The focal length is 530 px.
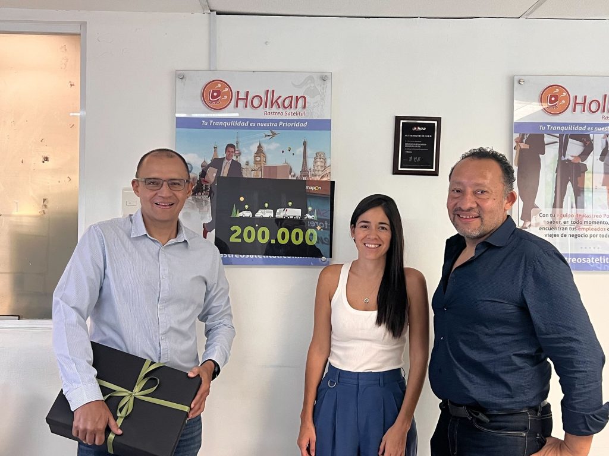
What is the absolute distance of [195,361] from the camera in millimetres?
1930

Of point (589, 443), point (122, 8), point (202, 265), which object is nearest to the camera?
point (589, 443)

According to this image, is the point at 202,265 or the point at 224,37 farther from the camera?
the point at 224,37

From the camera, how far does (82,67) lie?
2445 millimetres

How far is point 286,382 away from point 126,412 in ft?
3.19

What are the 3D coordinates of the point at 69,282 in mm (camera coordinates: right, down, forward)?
(-756, 175, 1707)

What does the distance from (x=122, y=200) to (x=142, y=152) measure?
0.24 m

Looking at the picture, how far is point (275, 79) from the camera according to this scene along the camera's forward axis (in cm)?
241

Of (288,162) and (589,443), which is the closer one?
(589,443)

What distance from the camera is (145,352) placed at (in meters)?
1.77

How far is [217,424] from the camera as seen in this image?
2.43 m

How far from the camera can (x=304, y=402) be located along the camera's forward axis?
6.73 ft

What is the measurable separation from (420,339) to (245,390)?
883 mm

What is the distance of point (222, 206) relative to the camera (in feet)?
7.91

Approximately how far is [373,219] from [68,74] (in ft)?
5.24

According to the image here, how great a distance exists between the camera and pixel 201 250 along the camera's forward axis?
197 cm

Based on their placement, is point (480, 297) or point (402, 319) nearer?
point (480, 297)

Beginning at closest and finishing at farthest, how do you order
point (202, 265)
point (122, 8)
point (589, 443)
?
point (589, 443), point (202, 265), point (122, 8)

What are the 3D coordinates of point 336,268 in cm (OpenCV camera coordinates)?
(13, 16, 214)

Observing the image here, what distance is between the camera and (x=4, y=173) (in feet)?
8.15

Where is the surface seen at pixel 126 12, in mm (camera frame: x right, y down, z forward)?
(-810, -983, 2414)

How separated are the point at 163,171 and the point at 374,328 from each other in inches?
37.5

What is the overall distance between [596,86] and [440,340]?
1.48 m
